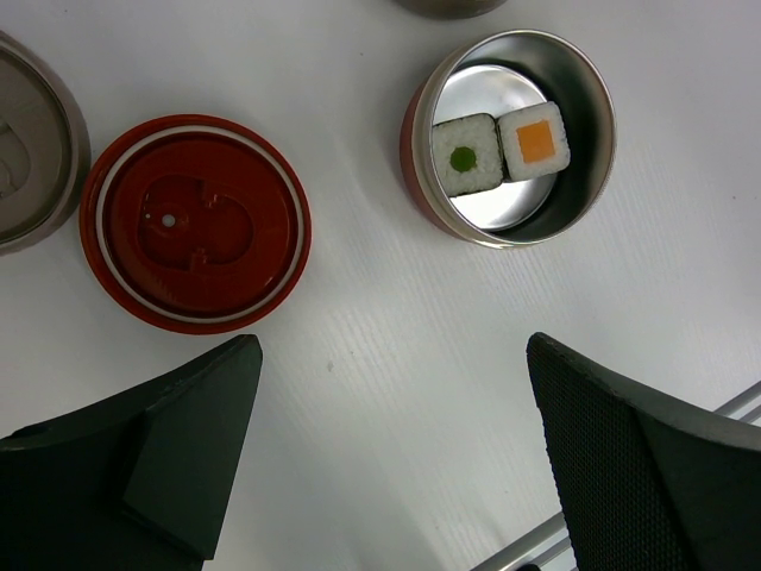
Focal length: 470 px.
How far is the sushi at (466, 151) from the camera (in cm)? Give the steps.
Physical span ≈ 4.0 cm
Endpoints: (460, 119), (475, 192)
Span in the image = sqrt((475 - 460)^2 + (192 - 119)^2) = 75 px
Distance from the camera = focal length * physical span / span in the image = 470 * 4.0 / 75 = 25.1 cm
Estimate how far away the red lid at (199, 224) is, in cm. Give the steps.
Physical span ≈ 11.7 cm
Endpoints: (80, 224), (309, 224)
Span in the image = 309 - 80 = 229 px
Distance from the camera = focal length * physical span / span in the image = 470 * 11.7 / 229 = 24.0 cm
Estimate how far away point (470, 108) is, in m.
0.283
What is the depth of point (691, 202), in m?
0.336
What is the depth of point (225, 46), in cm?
24.9
